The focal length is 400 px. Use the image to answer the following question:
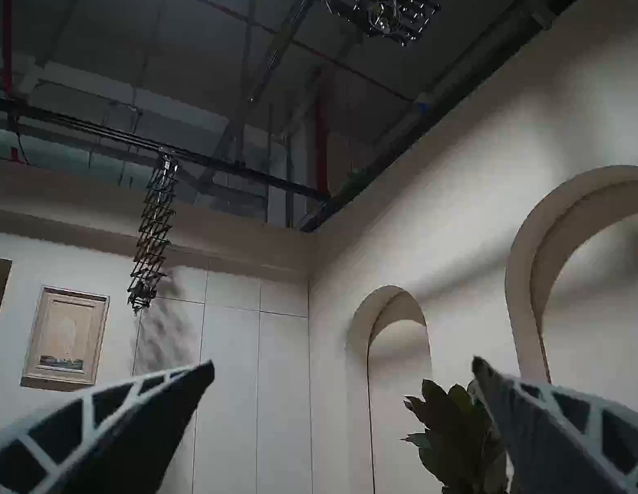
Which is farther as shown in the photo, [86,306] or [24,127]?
[24,127]

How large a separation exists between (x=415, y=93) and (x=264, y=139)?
1.976 meters

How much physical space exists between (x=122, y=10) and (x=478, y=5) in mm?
3212

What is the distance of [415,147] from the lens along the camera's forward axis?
7.959 feet

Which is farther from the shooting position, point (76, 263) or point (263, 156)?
point (263, 156)

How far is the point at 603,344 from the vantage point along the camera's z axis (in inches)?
54.30

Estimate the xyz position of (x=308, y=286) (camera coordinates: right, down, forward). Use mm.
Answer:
(-90, 319, 3219)

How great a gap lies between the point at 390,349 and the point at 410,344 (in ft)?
0.673

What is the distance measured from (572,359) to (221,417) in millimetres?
2020

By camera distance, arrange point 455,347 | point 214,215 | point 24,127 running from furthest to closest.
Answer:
1. point 24,127
2. point 214,215
3. point 455,347

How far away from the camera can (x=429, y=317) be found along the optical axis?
1994 millimetres

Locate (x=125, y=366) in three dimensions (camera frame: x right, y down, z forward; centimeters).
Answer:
(-116.4, 70.9, 232.5)

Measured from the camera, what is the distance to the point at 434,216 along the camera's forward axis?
2135 millimetres

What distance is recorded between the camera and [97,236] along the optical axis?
8.409 ft

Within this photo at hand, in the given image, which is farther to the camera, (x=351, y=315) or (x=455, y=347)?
(x=351, y=315)

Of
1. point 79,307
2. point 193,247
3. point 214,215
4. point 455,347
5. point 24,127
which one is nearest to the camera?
point 455,347

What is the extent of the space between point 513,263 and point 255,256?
192.9cm

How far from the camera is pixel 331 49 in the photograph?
12.591 feet

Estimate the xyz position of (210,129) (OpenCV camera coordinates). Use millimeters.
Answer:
(-1358, -1459, 4977)

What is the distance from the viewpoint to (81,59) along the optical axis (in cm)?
407.5

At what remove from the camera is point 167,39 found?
3865 mm

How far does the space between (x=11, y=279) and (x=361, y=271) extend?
84.41 inches

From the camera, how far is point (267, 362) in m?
2.779
